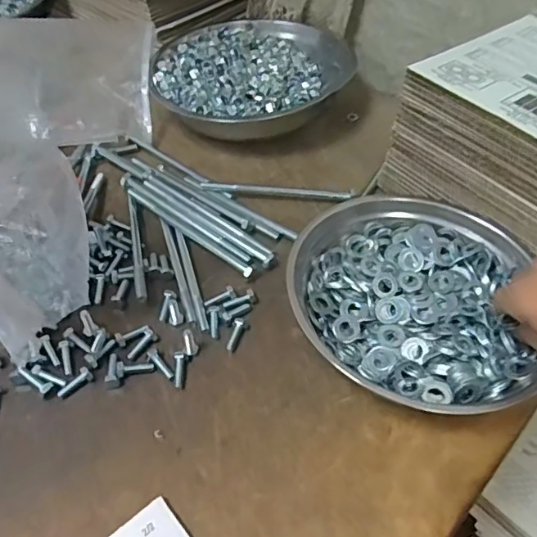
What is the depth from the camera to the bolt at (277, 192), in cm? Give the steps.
Opposite edges: (200, 186), (353, 198)
Actual size parallel to the image plane ≈ 16.9 cm
Size in the image = √((353 − 200)² + (198 − 186)²) = 153 px
Focal length ≈ 540 px
Distance = focal length × actual size / size in the image = 540 × 16.9 / 153 = 59.6 cm
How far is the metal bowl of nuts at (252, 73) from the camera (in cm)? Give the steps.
Opposite edges: (150, 83), (356, 72)
Actual size parallel to the image plane ≈ 26.9 cm
Size in the image = √((356 − 150)² + (83 − 72)²) = 206 px
Distance = focal length × actual size / size in the image = 540 × 26.9 / 206 = 70.5 cm
